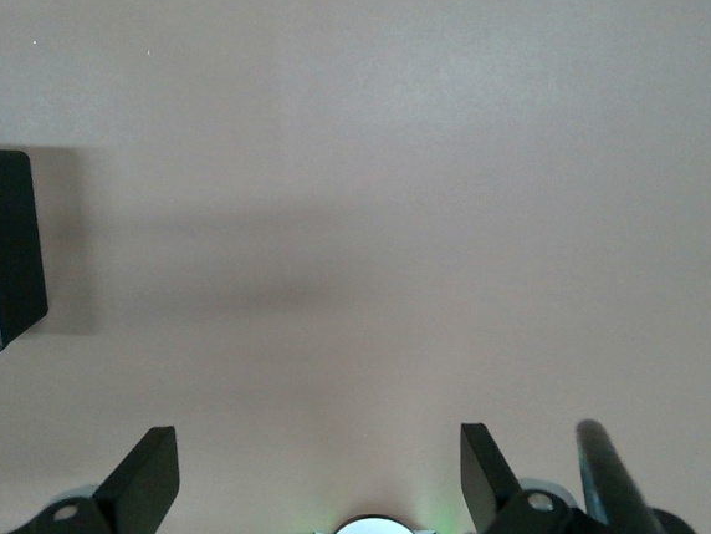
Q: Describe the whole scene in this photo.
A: A plain, greyish-beige surface fills most of the view, with soft shadows and a faint sheen. Black gripper parts reach in from the bottom corners, and a bright white rounded shape with a faint green glow sits at the bottom edge. A dark, flat-sided object pokes in from the left edge.
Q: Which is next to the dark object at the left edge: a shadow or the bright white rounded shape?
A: A shadow is next to it, falling on the pale surface just to its right.
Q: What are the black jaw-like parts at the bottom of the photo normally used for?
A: They are normally used for gripping and holding objects.
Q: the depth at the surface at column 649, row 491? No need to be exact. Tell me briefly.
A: The camera is 705 millimetres from the surface at column 649, row 491.
